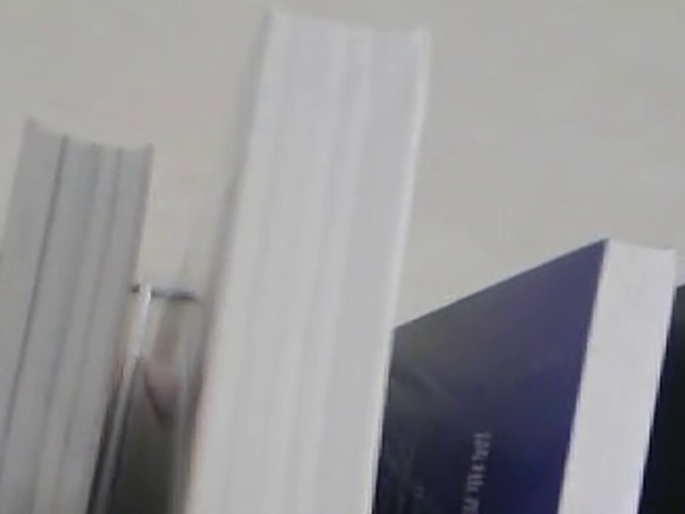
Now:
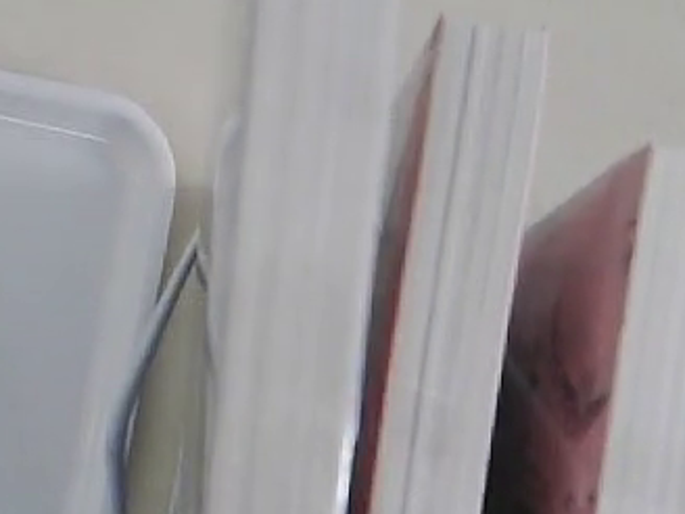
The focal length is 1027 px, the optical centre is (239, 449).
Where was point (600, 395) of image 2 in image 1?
hidden
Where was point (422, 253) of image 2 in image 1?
[5, 310]
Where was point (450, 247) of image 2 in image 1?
[37, 304]
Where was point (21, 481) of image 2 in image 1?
out of view
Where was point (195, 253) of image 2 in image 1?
out of view
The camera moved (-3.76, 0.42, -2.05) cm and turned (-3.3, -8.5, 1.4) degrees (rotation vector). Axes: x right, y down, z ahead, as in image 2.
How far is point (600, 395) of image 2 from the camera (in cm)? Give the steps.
Match in image 1: hidden, so can't triangulate
Depth by eye ≈ 15.5 cm
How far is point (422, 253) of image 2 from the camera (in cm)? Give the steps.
Match in image 1: (5, 310)
Lens distortion: small
Corrected for the turn = (5, 310) rotated by (3.3, 8.5, -1.4) degrees = (156, 257)
Disparity in x = 156 - 422 = -266 px
Pixels from centre = 156 - 239 = -83 px
Depth = (focal length * move right - pixels from centre * move ahead) / disparity = (1027 * (-3.76) - (-83) * (-2.05)) / (-266) = (-3861.52 - 170.15) / (-266) = -4031.67 / (-266) = 15.2 cm
